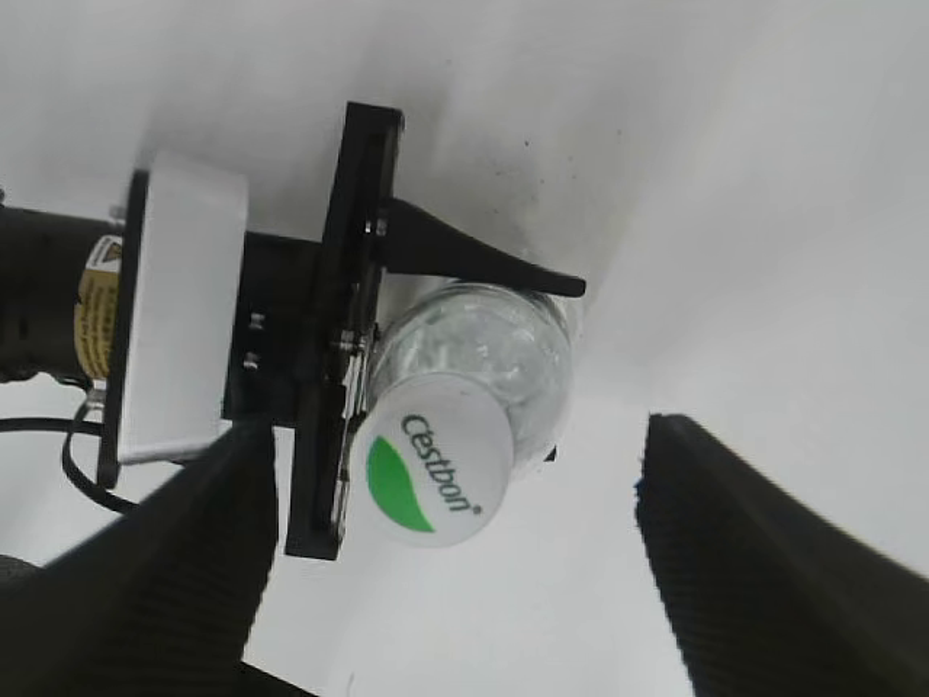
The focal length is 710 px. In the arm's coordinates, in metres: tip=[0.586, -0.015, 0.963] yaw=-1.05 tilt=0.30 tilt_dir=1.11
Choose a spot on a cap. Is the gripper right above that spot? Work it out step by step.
Cap: pixel (430, 459)
Spot straight below the gripper: (472, 442)
Error right in the image ~ -0.008 m
Error up in the image ~ -0.004 m
Image right, in the arm's axes = (cos(yaw), sin(yaw)) = (cos(-1.05), sin(-1.05)) = (0.498, -0.867)
Image up, in the arm's axes = (-sin(yaw), cos(yaw)) = (0.867, 0.498)
Move = error right * image right + error up * image up = -0.008 * (0.498, -0.867) + (-0.004) * (0.867, 0.498) = (-0.007, 0.005) m
Goal = tip + move = (0.586, -0.015) + (-0.007, 0.005) = (0.579, -0.010) m
Length of the move = sqrt((-0.007)**2 + 0.005**2) = 0.009 m
Lined up (within 0.02 m)? 0.009 < 0.02, so yes
